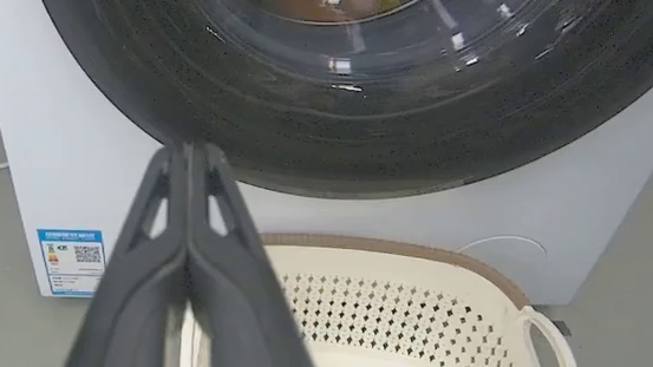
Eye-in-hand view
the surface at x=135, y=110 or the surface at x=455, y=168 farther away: the surface at x=455, y=168
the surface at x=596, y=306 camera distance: 0.81 m
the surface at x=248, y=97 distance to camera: 0.47 m
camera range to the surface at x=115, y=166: 0.53 m
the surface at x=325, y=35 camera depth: 0.50 m
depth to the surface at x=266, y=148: 0.49 m
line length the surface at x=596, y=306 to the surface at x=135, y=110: 0.63 m
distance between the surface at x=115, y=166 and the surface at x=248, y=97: 0.16 m
